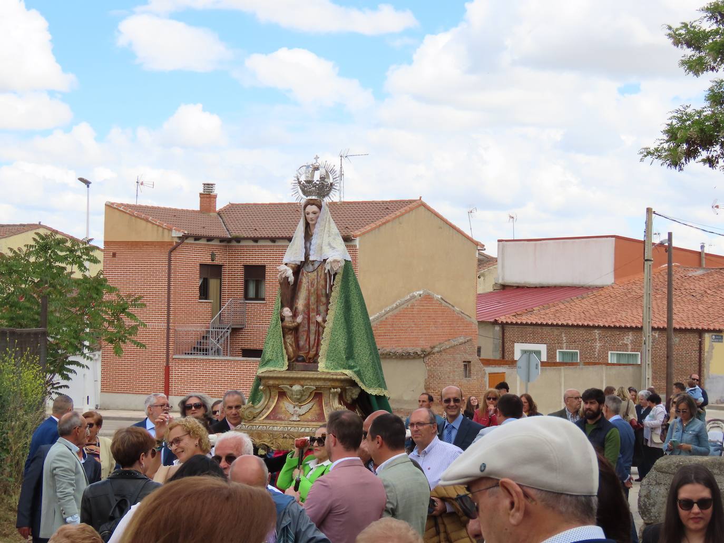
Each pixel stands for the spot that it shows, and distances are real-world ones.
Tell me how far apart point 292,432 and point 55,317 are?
14.0m

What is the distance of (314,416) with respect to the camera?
396 inches

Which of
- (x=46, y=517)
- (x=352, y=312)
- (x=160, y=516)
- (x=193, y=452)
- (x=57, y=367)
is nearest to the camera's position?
(x=160, y=516)

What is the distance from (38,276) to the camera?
2189 cm

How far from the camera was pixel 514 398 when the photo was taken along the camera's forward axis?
830 cm

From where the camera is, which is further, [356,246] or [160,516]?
[356,246]

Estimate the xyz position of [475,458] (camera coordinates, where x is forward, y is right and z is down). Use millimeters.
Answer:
(2516, 291, 482)

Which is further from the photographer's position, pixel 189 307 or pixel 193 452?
pixel 189 307

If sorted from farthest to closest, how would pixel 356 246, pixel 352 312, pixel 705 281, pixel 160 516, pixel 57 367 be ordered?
pixel 705 281 > pixel 356 246 > pixel 57 367 > pixel 352 312 > pixel 160 516

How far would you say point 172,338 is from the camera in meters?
34.5

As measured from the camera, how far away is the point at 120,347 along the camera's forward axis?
27.9 meters

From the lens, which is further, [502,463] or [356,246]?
[356,246]

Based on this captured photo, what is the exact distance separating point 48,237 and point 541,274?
89.9ft

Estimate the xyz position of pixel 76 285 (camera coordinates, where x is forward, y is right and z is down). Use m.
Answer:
(23.36, -6.81, 0.33)

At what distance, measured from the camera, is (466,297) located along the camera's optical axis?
37594mm

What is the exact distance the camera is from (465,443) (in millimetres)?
8750

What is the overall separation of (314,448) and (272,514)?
4.28 metres

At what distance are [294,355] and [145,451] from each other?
482 cm

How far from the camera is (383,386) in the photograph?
10.4 meters

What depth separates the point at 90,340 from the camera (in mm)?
24000

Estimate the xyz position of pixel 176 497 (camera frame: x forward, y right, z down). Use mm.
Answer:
(2412, -457, 557)

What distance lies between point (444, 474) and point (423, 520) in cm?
315

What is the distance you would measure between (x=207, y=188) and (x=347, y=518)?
33.6 metres
